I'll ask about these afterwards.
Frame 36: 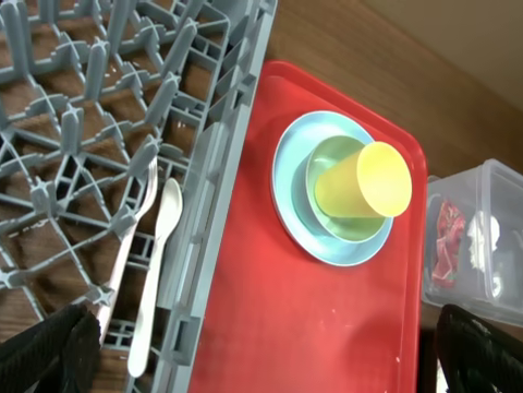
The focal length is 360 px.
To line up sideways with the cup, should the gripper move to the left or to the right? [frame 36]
Right.
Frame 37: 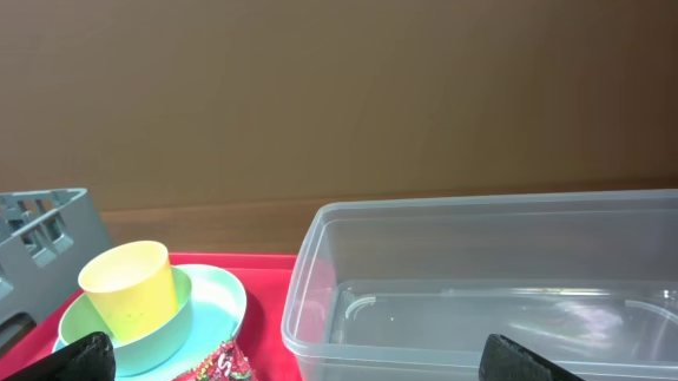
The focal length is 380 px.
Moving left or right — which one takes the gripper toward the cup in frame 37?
Left.
